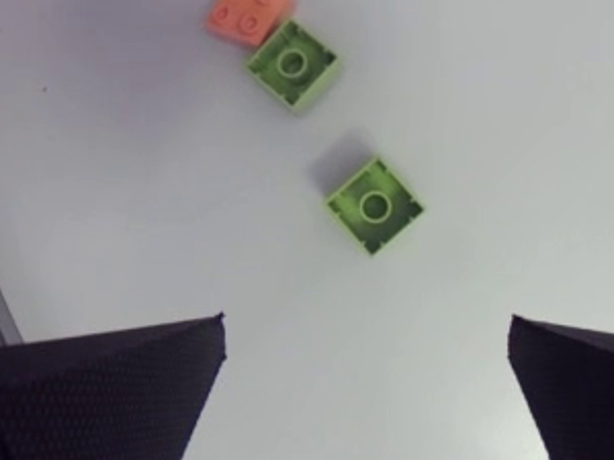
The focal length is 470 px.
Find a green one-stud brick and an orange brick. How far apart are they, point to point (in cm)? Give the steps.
Green one-stud brick: at (375, 205), depth: about 20.1 cm
Orange brick: at (256, 5), depth: about 19.7 cm
Gap in the image plane: about 10.8 cm
Depth gap = 20.1 - 19.7 = 0.4 cm
Distance = sqrt(gap in the image plane^2 + depth gap^2) = sqrt(10.8^2 + 0.4^2) = 10.8 cm
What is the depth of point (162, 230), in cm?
22.0
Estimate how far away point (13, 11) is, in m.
0.222
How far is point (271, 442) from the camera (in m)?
0.219
